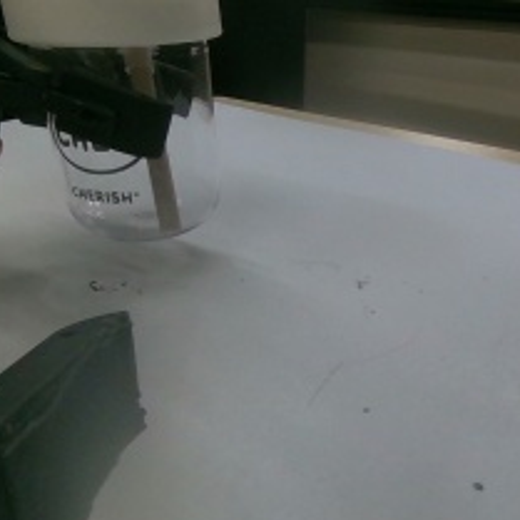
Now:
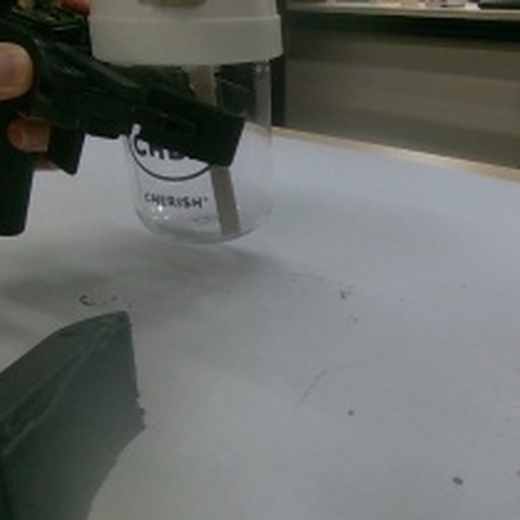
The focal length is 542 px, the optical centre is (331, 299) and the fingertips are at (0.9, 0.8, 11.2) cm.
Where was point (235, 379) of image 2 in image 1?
[243, 373]
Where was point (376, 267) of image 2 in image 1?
[394, 256]
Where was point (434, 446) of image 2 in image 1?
[452, 447]
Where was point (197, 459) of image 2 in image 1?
[203, 457]
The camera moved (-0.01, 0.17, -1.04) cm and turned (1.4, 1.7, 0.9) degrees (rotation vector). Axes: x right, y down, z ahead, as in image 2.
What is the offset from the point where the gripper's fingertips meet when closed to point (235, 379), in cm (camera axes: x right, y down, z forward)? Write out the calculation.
Match in image 1: (243, 373)
Lens distortion: small
Without the rotation = (243, 373) rotated by (-1.4, -1.7, -0.9) degrees = (227, 388)
Disparity in y = 388 - 379 = 9 px, too small to triangulate
Estimated depth ≈ 22.0 cm
Right of the camera = (x - centre x) · depth / focal length = (235 - 331) · 22.0 / 542 = -3.9 cm
Down from the camera = (y - centre y) · depth / focal length = (379 - 299) · 22.0 / 542 = 3.2 cm
From the fingertips = (right, down, depth) - fingertips = (-3.9, 3.2, 22.0) - (0.9, 0.8, 11.2) = (-4.8, 2.4, 10.8) cm
Is that point where the fingertips would close? no
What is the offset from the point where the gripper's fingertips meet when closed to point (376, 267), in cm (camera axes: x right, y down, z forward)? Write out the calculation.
Match in image 1: (394, 256)
Lens distortion: small
Without the rotation = (394, 256) rotated by (-1.4, -1.7, -0.9) degrees = (377, 269)
Disparity in y = 269 - 267 = 2 px, too small to triangulate
Estimated depth ≈ 30.4 cm
Right of the camera = (x - centre x) · depth / focal length = (376 - 331) · 30.4 / 542 = 2.5 cm
Down from the camera = (y - centre y) · depth / focal length = (267 - 299) · 30.4 / 542 = -1.8 cm
From the fingertips = (right, down, depth) - fingertips = (2.5, -1.8, 30.4) - (0.9, 0.8, 11.2) = (1.6, -2.6, 19.2) cm
Is that point where the fingertips would close? no
